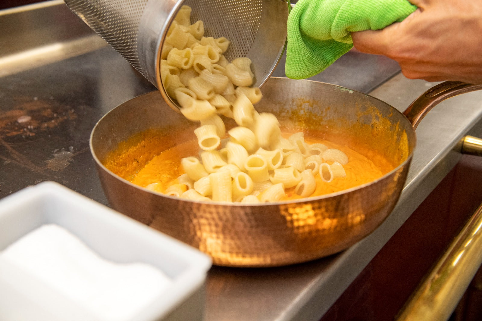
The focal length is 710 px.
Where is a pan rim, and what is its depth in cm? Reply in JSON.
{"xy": [260, 204], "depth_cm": 50.1}
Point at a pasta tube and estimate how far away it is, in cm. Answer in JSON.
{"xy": [267, 129], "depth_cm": 70.1}
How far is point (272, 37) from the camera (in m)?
0.707
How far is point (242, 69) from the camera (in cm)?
71.2
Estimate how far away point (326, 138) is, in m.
0.765
